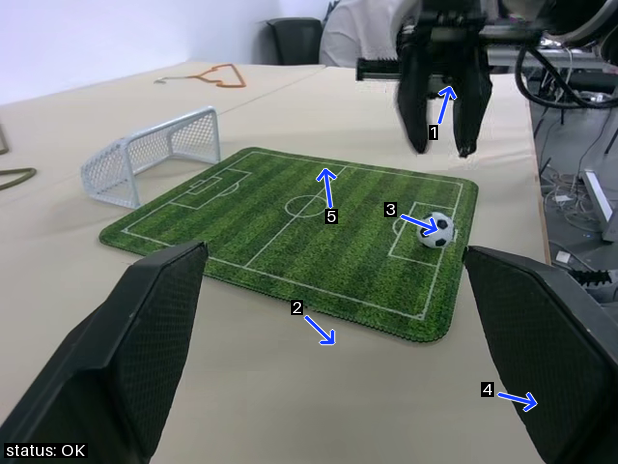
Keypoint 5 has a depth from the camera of 352 mm.
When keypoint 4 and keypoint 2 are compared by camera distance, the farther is keypoint 2.
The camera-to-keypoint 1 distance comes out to 261 mm.
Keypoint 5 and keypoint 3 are 146 mm apart.
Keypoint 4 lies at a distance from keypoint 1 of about 237 mm.
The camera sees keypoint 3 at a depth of 232 mm.
